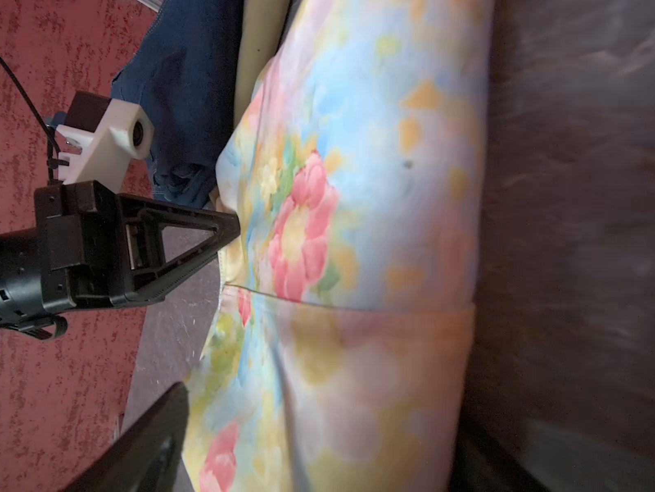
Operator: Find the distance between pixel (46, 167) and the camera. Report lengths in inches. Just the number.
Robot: 15
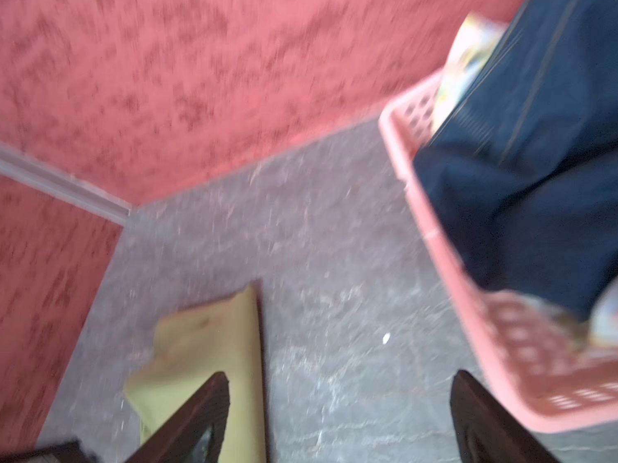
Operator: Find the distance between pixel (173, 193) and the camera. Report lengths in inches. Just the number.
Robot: 26
